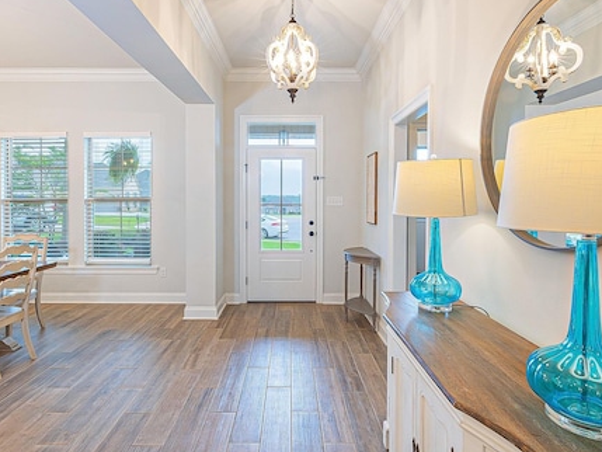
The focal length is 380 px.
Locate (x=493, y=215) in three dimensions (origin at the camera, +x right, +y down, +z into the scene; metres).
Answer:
(0.85, -0.05, 1.70)

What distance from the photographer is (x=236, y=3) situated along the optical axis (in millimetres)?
3137

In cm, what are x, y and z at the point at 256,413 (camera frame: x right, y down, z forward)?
(-30, 121, 248)

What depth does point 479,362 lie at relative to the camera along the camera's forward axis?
1248 mm

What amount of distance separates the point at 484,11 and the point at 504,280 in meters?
1.24

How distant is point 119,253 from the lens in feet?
16.3

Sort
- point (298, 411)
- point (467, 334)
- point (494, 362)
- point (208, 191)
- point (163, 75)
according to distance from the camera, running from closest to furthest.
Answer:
1. point (494, 362)
2. point (467, 334)
3. point (298, 411)
4. point (163, 75)
5. point (208, 191)

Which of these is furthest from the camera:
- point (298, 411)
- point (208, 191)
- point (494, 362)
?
point (208, 191)

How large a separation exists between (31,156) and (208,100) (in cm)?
270

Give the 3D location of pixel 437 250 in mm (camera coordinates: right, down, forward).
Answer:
(626, 109, 1768)

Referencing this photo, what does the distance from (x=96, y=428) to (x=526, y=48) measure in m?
2.96

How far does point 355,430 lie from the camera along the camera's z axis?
231 cm

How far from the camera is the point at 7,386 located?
2.79 metres

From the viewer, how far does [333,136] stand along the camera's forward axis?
4.90 m

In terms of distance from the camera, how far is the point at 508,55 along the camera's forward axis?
149 cm

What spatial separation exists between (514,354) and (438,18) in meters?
1.97

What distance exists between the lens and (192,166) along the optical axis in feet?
13.9

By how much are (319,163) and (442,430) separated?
3.99 metres

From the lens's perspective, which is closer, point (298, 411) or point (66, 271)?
point (298, 411)

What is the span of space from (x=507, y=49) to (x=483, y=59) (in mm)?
289

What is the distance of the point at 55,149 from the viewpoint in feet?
15.8

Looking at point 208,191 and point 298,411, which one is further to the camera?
point 208,191

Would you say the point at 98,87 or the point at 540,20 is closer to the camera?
the point at 540,20
